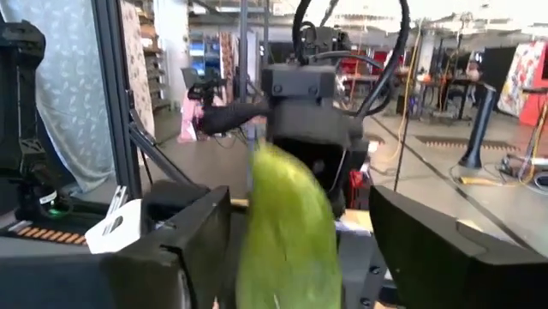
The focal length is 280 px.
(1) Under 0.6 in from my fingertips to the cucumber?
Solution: Nope.
